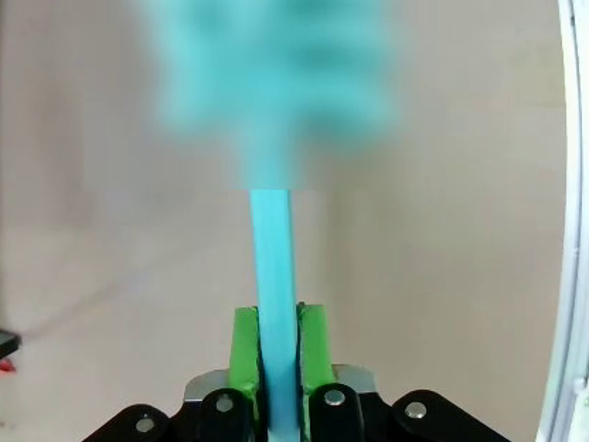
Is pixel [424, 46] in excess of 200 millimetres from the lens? Yes
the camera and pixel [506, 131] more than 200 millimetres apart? Yes
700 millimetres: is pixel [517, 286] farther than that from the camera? No
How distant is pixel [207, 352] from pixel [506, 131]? 246 millimetres
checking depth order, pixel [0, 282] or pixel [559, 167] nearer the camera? Pixel [559, 167]
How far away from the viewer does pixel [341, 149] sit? 320 millimetres
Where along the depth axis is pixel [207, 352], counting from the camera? 344 millimetres
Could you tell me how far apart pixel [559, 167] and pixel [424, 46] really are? 119 millimetres
